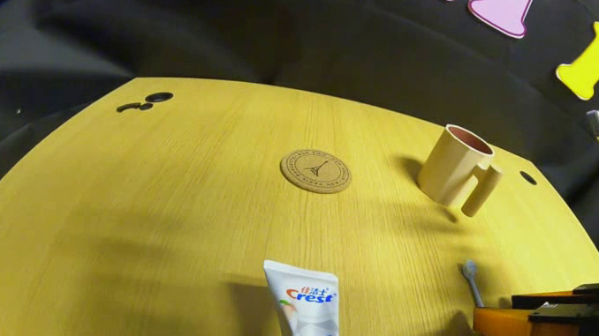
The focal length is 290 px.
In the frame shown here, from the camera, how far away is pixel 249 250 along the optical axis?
9.14 inches

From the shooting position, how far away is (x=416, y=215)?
0.314m

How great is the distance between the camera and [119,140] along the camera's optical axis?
34.5cm

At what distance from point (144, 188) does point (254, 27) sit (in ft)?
1.280

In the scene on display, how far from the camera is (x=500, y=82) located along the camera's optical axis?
19.38 inches

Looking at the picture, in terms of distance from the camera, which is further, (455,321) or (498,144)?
(498,144)

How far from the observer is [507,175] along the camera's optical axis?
0.490 meters

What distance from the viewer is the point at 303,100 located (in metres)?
0.540

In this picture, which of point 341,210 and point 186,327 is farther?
point 341,210

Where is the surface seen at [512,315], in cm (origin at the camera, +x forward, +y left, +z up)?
(14.0, -16.3, -11.5)

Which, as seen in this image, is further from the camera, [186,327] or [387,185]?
[387,185]

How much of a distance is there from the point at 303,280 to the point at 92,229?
0.219m

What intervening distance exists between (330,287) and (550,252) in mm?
435

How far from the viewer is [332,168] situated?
14.06 inches

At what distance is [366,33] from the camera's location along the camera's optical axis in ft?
1.559

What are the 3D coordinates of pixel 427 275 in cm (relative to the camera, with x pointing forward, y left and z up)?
(23.8, -12.7, -11.5)

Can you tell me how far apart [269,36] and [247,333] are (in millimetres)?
533

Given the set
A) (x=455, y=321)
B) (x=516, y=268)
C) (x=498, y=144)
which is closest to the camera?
(x=455, y=321)

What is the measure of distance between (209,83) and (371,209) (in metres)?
0.443

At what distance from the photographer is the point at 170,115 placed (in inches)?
16.50

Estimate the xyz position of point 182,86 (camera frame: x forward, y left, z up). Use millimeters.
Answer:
(522, 233, 198)

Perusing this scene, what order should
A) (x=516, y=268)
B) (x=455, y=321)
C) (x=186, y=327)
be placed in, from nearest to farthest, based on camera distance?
(x=186, y=327), (x=455, y=321), (x=516, y=268)

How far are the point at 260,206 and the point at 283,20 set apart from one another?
1.332 feet
